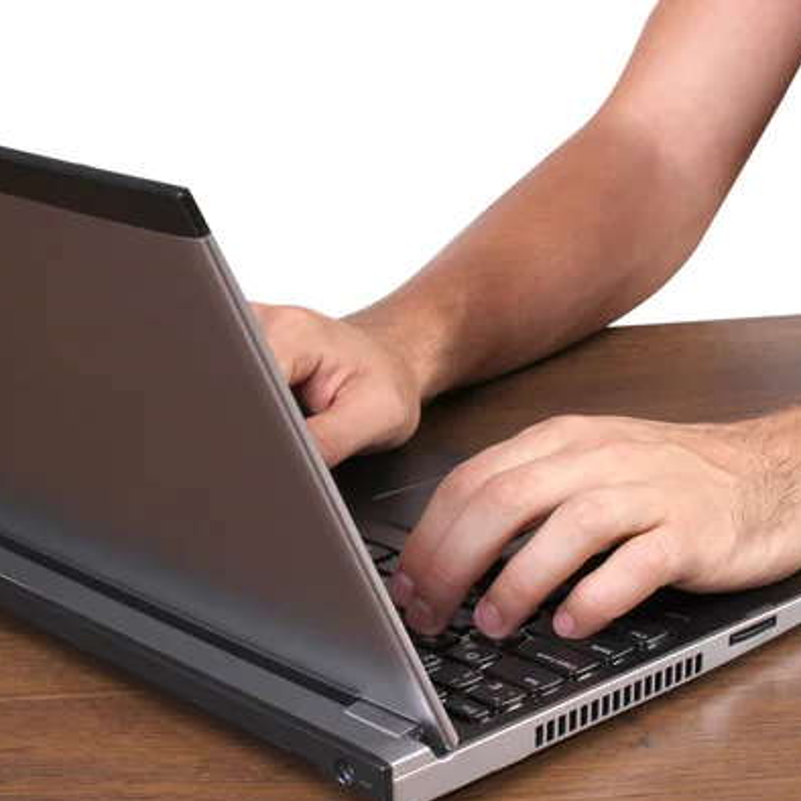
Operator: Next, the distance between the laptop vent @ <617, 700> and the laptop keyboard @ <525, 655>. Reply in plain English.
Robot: Around 3.9 cm.
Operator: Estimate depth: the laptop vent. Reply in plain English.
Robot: The laptop vent sits about 98.0 cm away.
